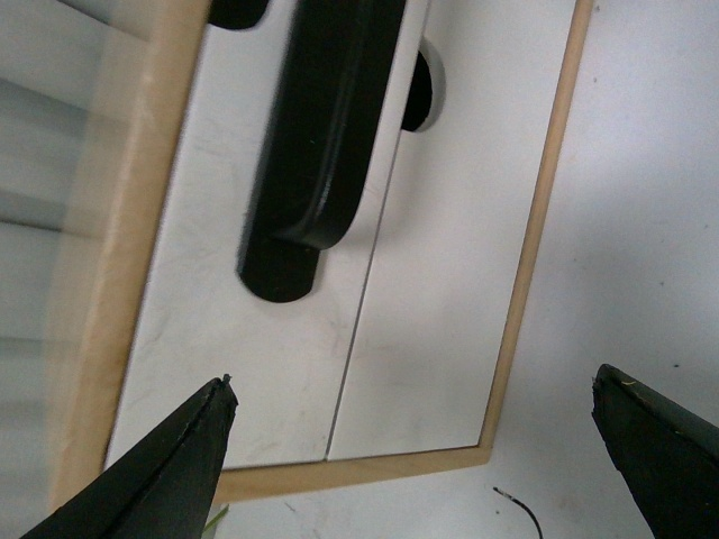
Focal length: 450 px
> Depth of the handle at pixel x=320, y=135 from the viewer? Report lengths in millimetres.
About 130 millimetres.
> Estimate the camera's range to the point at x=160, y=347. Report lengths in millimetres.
Roughly 132 millimetres from the viewpoint.
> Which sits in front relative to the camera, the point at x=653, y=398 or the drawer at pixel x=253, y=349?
The point at x=653, y=398 is closer to the camera.
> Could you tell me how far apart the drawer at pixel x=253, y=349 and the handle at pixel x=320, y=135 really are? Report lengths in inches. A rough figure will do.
It comes to 3 inches.
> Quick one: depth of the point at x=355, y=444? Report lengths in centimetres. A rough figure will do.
That's 19 centimetres.
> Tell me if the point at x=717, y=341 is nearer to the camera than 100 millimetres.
No
